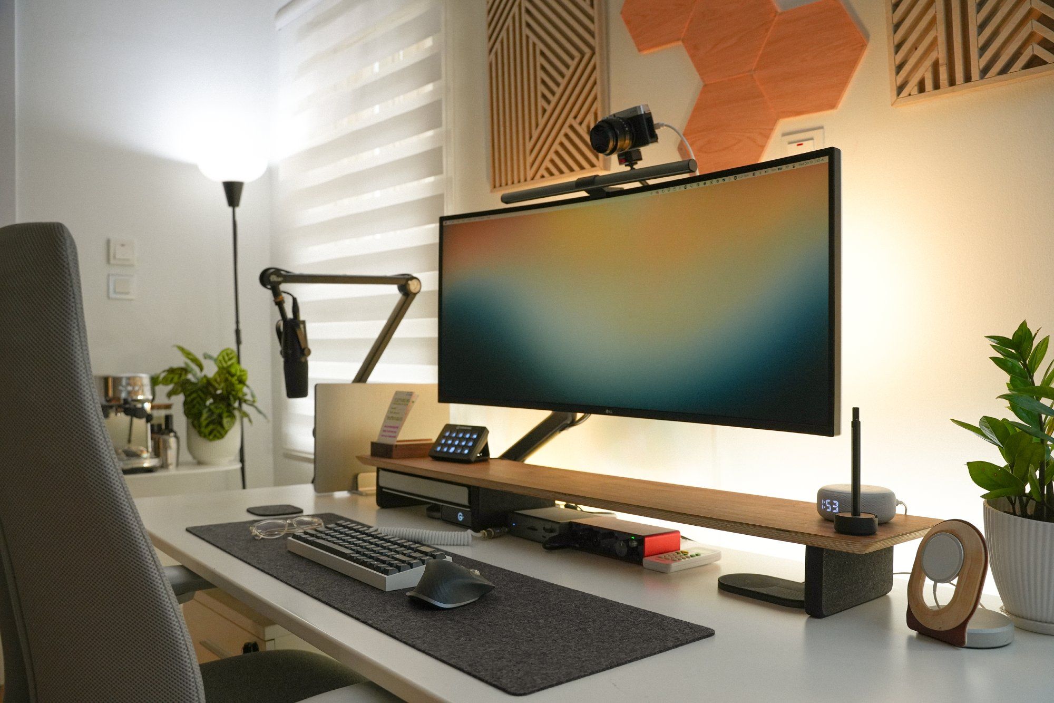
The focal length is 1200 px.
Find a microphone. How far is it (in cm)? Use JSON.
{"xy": [294, 353], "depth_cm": 251.9}
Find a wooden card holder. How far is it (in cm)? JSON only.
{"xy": [401, 449], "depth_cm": 243.3}
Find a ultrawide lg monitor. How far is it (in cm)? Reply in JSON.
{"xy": [653, 301], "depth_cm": 204.3}
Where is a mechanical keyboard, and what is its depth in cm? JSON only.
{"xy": [366, 554], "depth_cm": 186.3}
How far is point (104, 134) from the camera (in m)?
3.560
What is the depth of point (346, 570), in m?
1.841
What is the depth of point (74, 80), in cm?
350.9
